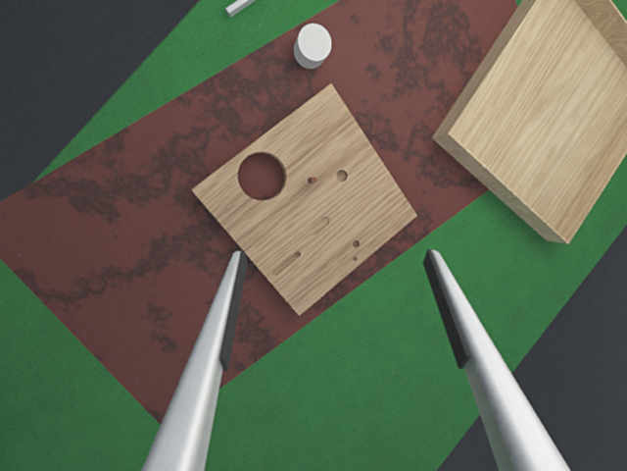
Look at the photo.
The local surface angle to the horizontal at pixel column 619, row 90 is 0°.
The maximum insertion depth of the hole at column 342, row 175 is 7 millimetres.
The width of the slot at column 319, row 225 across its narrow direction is 11 millimetres.
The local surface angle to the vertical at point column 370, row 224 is 90°.
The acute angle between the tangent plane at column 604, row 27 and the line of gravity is 0°.
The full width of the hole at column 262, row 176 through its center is 52 millimetres.
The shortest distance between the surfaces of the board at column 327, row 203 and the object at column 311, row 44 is 23 millimetres.
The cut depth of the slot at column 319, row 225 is 4 millimetres.
